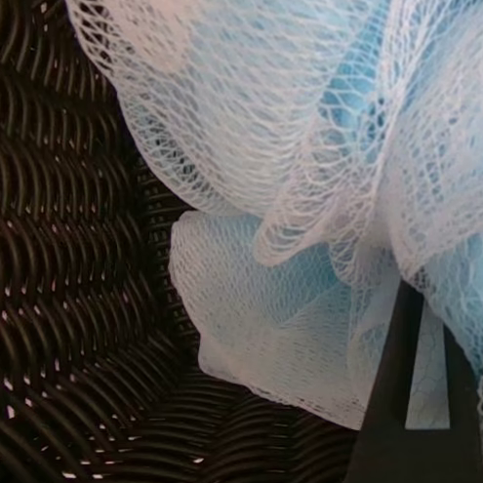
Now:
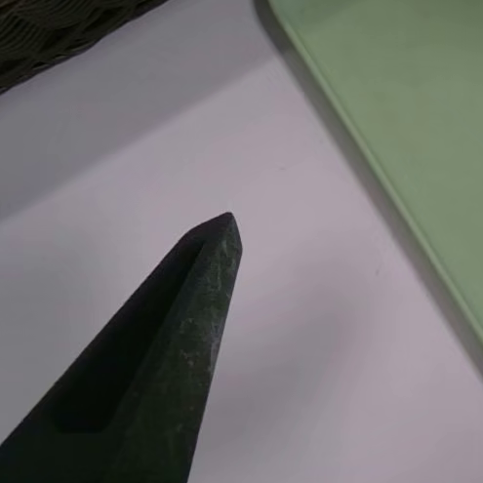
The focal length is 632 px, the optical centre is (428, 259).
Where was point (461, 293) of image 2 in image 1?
out of view
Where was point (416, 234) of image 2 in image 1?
out of view
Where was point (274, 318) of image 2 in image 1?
out of view
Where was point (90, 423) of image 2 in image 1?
on the gripper
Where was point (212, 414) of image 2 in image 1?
out of view
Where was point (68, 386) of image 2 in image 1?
on the gripper
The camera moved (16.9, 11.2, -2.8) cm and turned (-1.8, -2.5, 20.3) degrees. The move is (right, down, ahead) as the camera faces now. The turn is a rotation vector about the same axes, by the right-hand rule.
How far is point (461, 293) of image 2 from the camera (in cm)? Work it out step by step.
Match in image 1: out of view, so can't triangulate
Depth ≈ 26.6 cm
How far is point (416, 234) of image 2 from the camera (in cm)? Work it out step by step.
Match in image 1: out of view, so can't triangulate
Depth ≈ 26.3 cm
